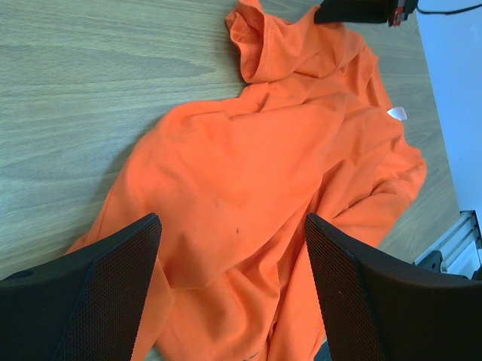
Input: What is the lateral distance, with direction, from the gripper tips to the fabric at pixel (x=231, y=172) (cm)? Reply in plain English.
Output: Estimate: 0.4 centimetres to the left.
Input: how much further forward from the jaw tips to the fabric at pixel (x=231, y=172)
Use cm. Reply in plain English.
Output: 8.4 centimetres more.
